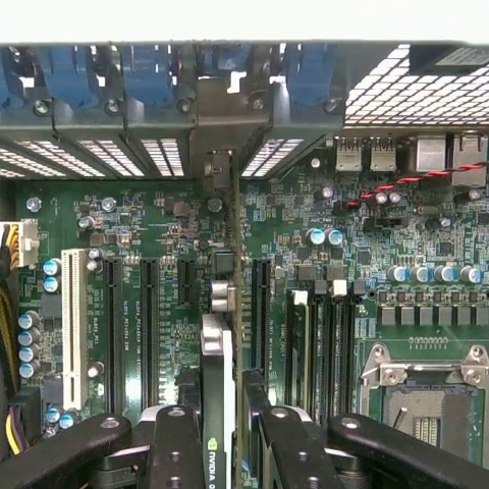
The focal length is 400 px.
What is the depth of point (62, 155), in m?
0.152
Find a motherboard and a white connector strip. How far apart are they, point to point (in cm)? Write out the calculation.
Motherboard: pixel (374, 303), depth ≈ 22.4 cm
White connector strip: pixel (74, 272), depth ≈ 21.2 cm
Offset in the image plane ≈ 16.5 cm
Depth offset = 22.4 - 21.2 = 1.2 cm
Straight-line distance = √(offset in the image plane² + depth offset²) = √(16.5² + 1.2²) = 16.5 cm
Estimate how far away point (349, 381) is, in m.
0.224
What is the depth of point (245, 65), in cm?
10.9
